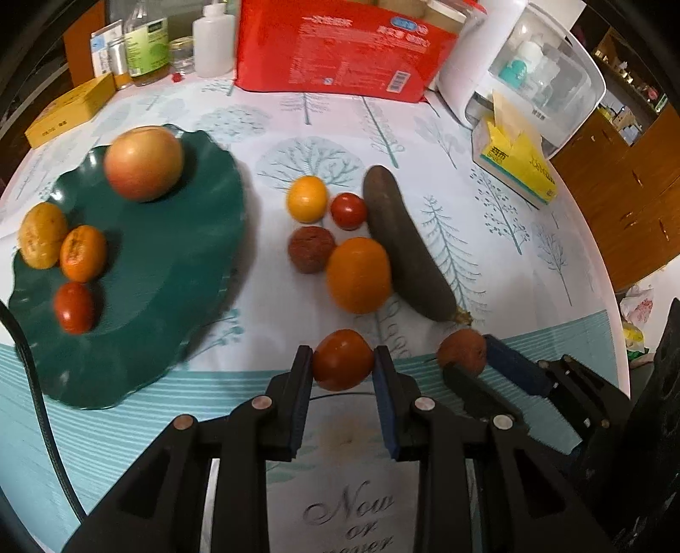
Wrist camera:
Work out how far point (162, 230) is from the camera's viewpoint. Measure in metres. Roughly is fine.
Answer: 0.16 metres
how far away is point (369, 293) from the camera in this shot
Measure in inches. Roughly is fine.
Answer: 6 inches
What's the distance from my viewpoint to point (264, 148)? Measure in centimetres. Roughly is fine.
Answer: 22 centimetres
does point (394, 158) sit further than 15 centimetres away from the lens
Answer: yes
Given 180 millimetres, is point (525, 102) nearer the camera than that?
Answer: no
